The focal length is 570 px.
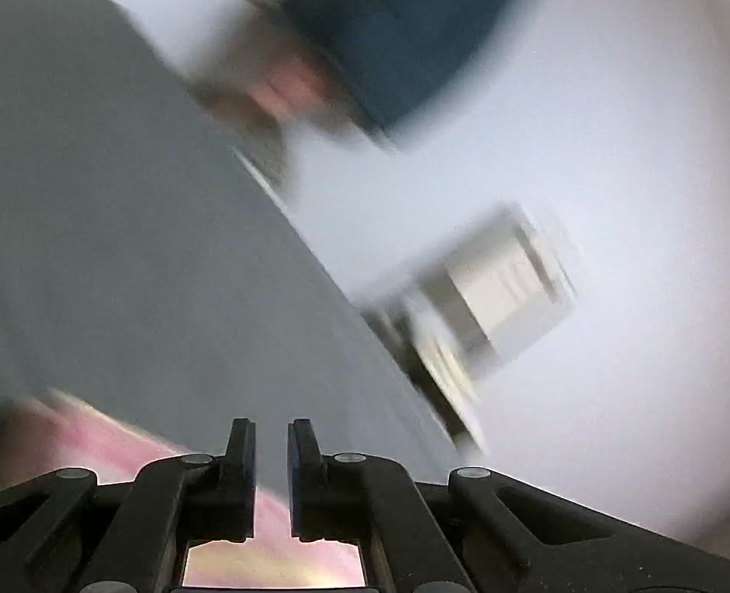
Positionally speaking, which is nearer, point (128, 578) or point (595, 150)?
point (128, 578)

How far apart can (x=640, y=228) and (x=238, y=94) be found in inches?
60.46

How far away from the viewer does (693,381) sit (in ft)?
7.207

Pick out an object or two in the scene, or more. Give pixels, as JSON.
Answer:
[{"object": "pink garment", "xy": [93, 438]}]

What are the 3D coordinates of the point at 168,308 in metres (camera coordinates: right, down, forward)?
(-0.120, 0.008, 0.330)

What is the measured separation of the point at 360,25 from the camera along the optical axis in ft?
4.384

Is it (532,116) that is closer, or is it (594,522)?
(594,522)

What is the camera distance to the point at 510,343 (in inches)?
83.07

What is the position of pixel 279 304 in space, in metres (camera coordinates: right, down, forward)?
(-0.077, 0.007, 0.508)

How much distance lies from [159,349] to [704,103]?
87.34 inches

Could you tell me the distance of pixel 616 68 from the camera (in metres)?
1.757

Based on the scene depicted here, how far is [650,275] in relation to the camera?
80.04 inches

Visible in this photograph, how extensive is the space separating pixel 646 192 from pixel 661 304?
1.526 feet

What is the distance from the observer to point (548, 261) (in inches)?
78.90

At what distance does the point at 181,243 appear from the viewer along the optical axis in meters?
0.398

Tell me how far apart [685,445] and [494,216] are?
1.516m

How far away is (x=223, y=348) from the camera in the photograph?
36.6cm

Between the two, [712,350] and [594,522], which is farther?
[712,350]
